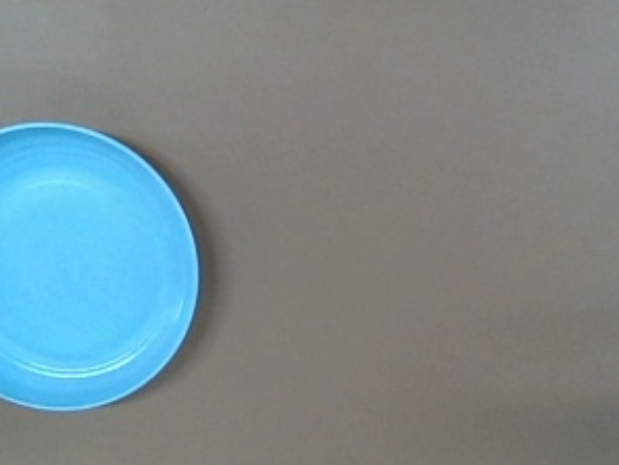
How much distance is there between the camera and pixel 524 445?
0.581m

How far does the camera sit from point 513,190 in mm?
553

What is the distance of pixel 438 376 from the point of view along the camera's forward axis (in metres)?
0.574

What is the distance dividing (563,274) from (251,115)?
242 millimetres

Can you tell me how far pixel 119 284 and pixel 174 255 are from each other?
46 mm

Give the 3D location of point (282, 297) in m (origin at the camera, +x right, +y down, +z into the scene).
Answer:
(-0.019, 0.046, 0.567)

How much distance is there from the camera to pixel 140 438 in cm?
58.5

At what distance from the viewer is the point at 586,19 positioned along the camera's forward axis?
1.756ft

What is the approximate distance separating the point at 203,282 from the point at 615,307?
0.291m

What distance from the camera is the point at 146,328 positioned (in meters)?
0.562

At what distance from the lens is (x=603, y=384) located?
57.3 centimetres

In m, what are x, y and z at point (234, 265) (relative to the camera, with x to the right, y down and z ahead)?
(-0.052, 0.024, 0.564)

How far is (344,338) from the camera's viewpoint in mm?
571

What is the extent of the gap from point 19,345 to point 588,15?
1.476 feet

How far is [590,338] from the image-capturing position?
568 millimetres

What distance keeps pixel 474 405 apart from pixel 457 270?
0.101 m

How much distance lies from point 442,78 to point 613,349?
8.92 inches

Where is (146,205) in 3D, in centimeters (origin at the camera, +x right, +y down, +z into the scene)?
(-11.0, -1.8, 54.9)
